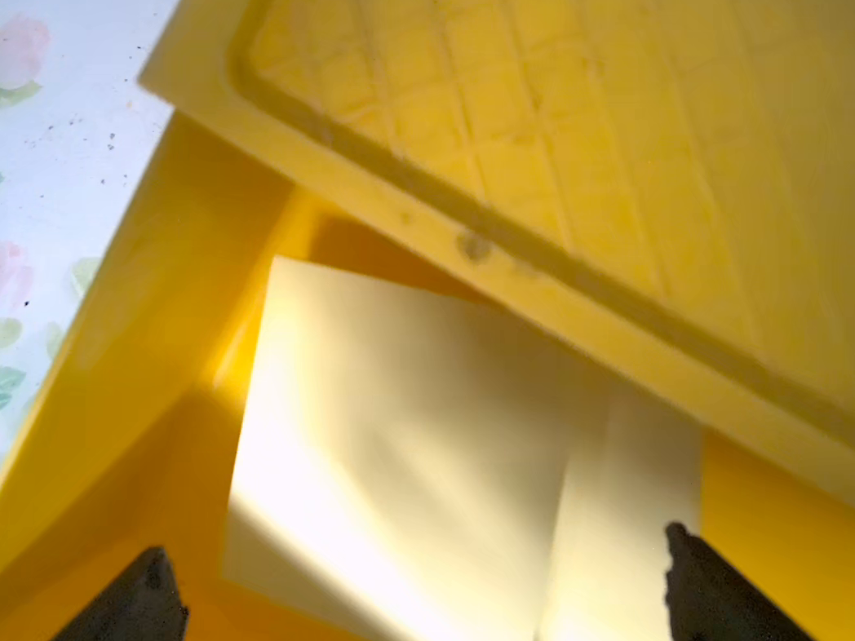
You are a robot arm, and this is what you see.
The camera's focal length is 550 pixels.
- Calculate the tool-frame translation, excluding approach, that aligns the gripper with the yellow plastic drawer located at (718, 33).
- Right: 4.4 centimeters; up: 7.8 centimeters
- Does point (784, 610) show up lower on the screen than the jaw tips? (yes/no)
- Yes
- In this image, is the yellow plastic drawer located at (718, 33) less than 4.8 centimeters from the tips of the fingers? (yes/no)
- No
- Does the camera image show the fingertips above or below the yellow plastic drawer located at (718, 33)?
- Below
